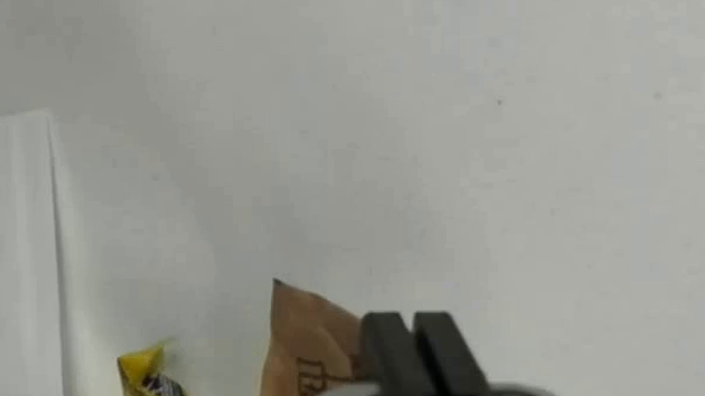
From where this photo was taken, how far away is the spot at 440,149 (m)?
0.207 m.
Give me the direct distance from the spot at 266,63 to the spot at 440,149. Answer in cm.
4.9 cm.
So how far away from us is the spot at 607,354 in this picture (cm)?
19.8 cm.
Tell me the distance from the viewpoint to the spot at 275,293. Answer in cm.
21.7 cm.
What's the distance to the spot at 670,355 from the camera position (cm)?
19.5 cm.
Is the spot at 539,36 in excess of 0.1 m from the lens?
Yes.
